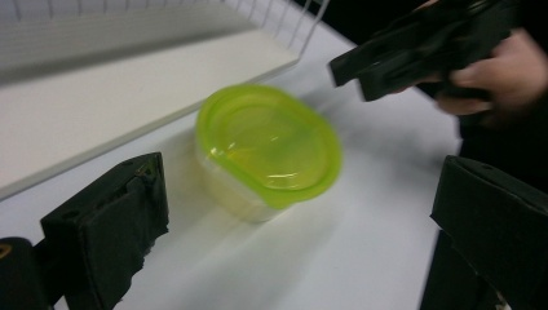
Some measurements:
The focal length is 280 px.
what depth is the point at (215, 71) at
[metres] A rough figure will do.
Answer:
0.30 metres
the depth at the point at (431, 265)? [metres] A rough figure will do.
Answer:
0.25 metres
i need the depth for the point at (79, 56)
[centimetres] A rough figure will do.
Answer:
24 centimetres
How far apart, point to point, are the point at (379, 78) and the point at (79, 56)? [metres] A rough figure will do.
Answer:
0.25 metres
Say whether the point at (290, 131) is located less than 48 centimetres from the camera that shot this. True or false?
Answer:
True
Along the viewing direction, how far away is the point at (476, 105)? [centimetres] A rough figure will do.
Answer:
26 centimetres
